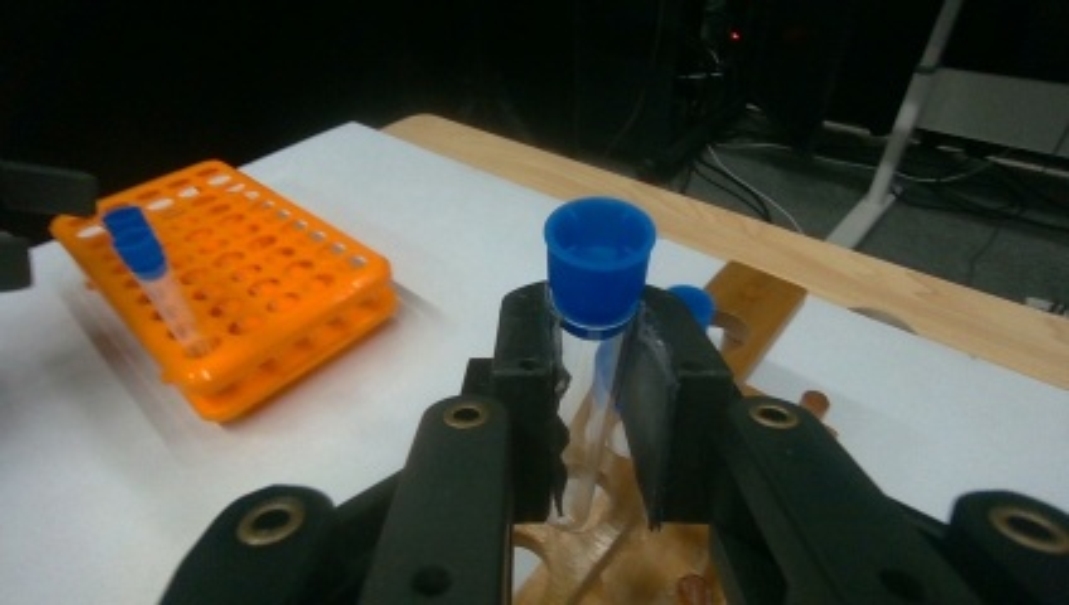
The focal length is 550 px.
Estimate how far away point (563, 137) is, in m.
1.629
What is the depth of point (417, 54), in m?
1.463
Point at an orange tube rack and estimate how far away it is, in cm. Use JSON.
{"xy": [238, 286], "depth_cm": 31.4}
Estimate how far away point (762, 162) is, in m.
1.839
